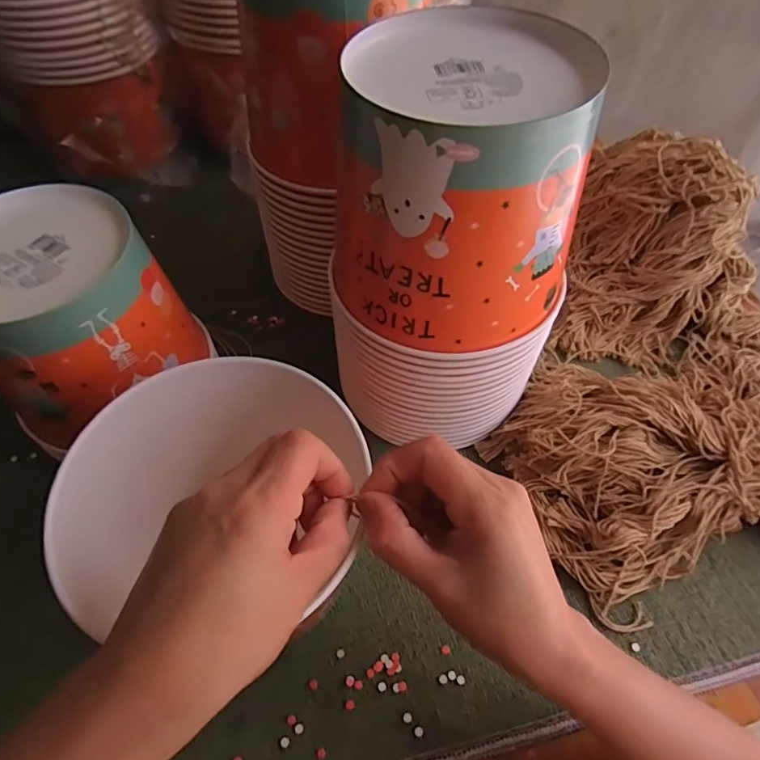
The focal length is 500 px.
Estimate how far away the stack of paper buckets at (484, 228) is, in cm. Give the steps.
Endpoints: (484, 7), (459, 449)
Physical size ≈ 29.8 cm
Apparent size = √((484 - 459)² + (449 - 7)²) = 443 px
Depth = focal length · physical size / apparent size = 500 · 29.8 / 443 = 33.6 cm
